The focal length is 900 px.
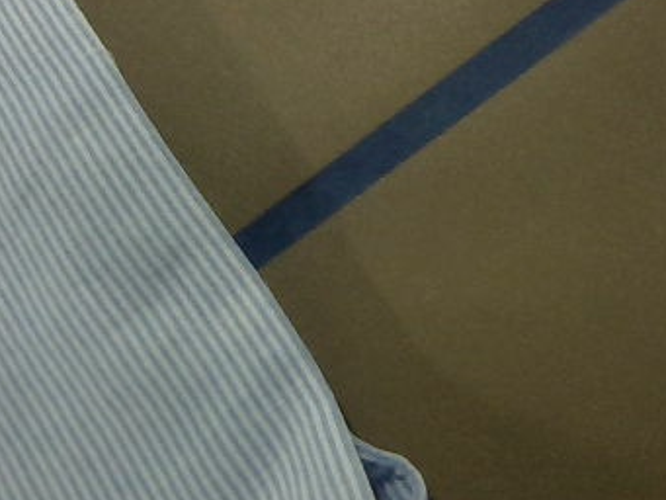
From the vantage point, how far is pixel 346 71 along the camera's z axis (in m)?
0.204

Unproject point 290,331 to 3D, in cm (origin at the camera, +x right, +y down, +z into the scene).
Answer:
(-0.9, 1.7, 19.2)

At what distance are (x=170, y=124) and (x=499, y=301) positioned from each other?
87 mm

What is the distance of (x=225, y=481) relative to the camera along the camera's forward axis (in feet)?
0.621

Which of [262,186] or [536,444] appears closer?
[536,444]

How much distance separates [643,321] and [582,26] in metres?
0.064

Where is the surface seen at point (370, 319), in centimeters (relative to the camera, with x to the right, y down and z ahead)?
(0.8, 1.5, 19.4)

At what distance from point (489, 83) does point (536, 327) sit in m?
0.054

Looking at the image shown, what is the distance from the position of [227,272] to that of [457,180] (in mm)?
54

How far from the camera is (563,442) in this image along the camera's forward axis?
18.2 centimetres

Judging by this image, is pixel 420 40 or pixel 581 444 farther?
pixel 420 40

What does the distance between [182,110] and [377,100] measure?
0.047 metres

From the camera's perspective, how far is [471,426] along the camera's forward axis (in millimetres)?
186

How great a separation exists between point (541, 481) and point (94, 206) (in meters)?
0.111

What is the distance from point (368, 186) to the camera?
0.653 ft

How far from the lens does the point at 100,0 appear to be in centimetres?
22.2

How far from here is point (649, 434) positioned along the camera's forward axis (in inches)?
7.02

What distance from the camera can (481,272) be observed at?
7.49 inches

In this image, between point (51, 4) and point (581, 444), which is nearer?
point (581, 444)

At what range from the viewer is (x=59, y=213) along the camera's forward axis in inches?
7.97

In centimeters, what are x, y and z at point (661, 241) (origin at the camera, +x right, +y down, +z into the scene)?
(6.6, -0.2, 18.3)
